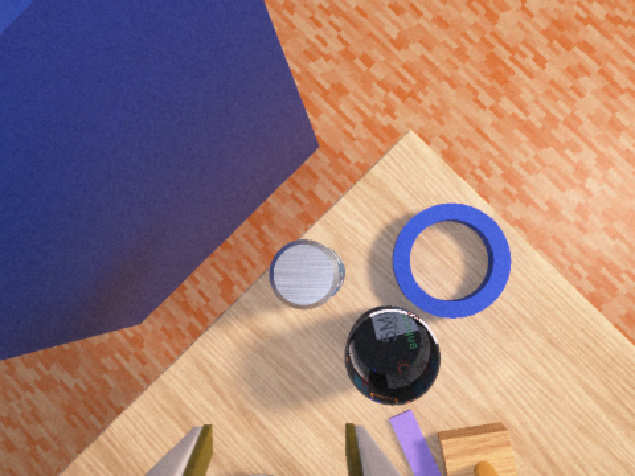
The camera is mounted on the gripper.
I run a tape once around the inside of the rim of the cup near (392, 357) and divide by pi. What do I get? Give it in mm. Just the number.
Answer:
72
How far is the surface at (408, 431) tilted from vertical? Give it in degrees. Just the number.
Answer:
90
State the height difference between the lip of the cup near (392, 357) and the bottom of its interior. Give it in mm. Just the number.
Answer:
97
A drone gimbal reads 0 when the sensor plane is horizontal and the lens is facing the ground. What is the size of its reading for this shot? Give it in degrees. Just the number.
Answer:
6
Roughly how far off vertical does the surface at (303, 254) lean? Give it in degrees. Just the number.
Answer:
90
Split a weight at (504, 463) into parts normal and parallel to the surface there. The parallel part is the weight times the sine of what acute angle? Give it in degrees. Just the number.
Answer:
0
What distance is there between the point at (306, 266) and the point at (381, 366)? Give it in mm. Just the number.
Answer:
173
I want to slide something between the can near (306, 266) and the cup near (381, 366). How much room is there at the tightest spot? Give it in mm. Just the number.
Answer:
29
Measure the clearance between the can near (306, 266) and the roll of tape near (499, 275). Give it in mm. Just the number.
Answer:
46
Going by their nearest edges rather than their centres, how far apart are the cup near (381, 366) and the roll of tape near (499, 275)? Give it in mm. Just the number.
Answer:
8
